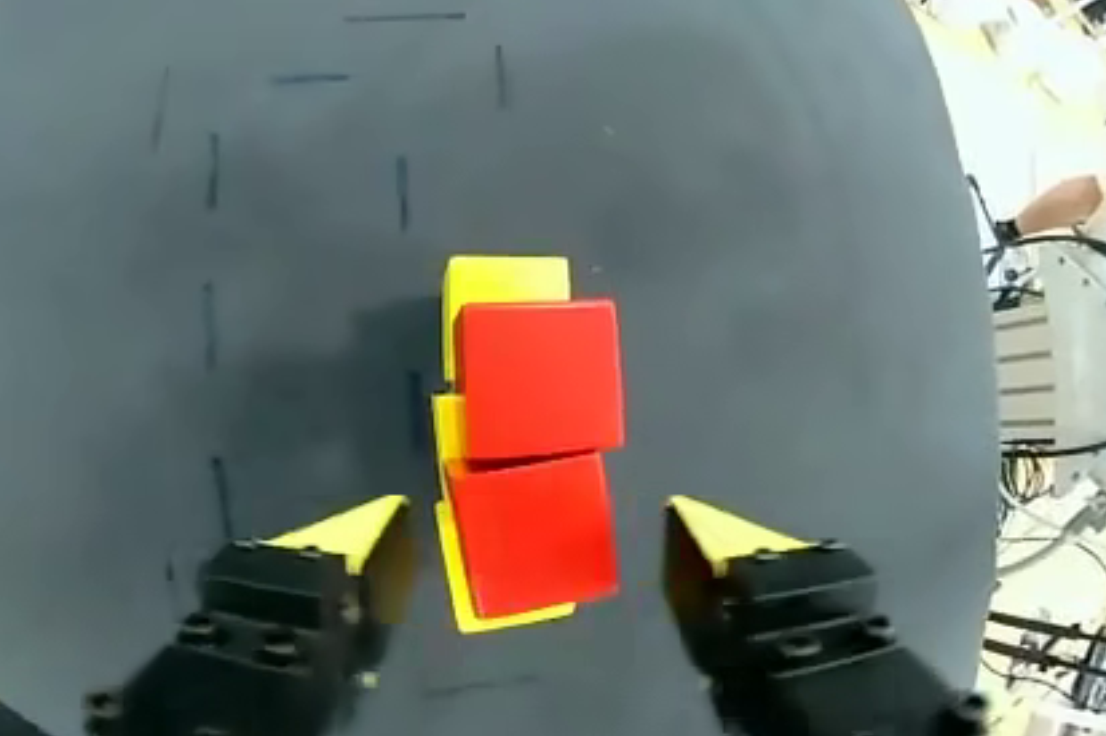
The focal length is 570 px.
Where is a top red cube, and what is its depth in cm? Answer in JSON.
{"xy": [536, 362], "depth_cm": 10.8}
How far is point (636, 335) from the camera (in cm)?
24.0
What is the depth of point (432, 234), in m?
0.23
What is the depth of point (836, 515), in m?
0.25
